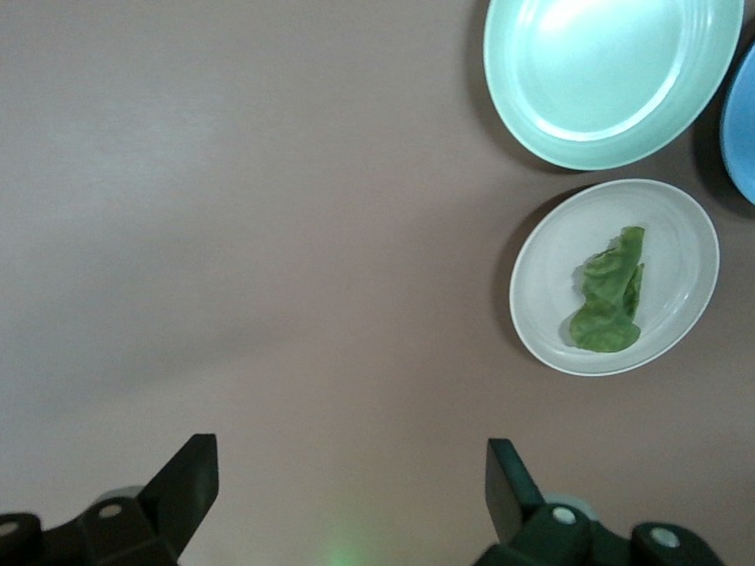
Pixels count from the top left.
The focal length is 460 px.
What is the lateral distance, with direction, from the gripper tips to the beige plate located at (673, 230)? Around 28.3cm right.
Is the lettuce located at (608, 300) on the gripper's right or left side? The answer is right.
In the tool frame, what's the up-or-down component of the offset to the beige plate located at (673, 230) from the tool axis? Just 9.3cm up.
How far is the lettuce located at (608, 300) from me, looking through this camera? Looks like 41.4cm.
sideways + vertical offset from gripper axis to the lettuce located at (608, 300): Move the gripper 21.6cm right and 2.9cm up.
